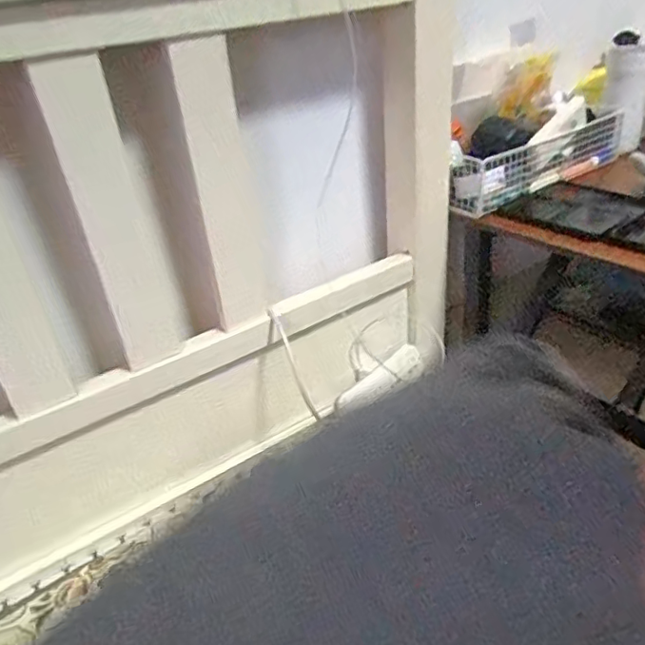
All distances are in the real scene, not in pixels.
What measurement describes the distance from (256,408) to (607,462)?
1.613 ft

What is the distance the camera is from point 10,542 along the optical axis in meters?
0.700

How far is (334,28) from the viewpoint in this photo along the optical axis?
2.330 ft

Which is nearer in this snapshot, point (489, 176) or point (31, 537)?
point (31, 537)

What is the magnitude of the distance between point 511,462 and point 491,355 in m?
0.163

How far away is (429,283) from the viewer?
912 millimetres

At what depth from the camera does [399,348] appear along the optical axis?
0.927 metres

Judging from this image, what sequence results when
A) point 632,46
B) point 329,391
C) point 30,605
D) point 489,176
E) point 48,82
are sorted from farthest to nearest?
point 632,46, point 329,391, point 489,176, point 30,605, point 48,82

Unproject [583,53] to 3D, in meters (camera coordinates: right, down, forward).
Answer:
(0.474, -0.488, 1.033)

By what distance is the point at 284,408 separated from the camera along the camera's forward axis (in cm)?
89.1

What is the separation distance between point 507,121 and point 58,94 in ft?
2.287

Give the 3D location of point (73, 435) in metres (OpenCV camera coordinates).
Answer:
(-0.297, 0.135, 0.680)

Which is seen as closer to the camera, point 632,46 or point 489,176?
point 489,176

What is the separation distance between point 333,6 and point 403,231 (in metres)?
0.352

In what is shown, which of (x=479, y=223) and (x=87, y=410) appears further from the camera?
(x=479, y=223)

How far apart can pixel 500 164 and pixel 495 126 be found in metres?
0.157

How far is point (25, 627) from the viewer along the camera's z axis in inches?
25.48

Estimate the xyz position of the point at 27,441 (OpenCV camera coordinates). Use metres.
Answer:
(-0.336, 0.136, 0.647)

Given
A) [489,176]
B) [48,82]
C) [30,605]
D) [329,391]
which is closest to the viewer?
[48,82]

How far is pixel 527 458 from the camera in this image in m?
0.845

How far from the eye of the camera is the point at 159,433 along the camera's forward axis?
76.4cm

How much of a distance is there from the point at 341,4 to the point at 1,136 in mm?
388

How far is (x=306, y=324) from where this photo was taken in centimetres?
82.7
